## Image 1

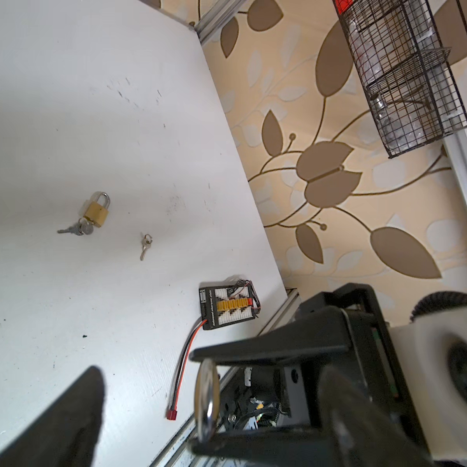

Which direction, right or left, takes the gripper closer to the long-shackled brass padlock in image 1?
left
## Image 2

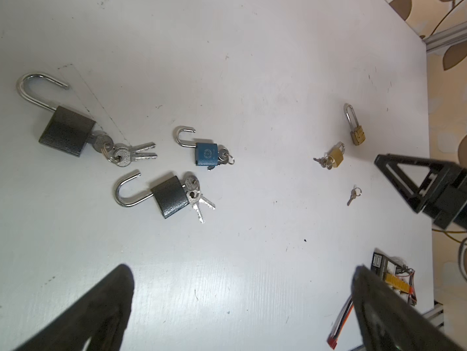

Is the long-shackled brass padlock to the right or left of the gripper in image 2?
right
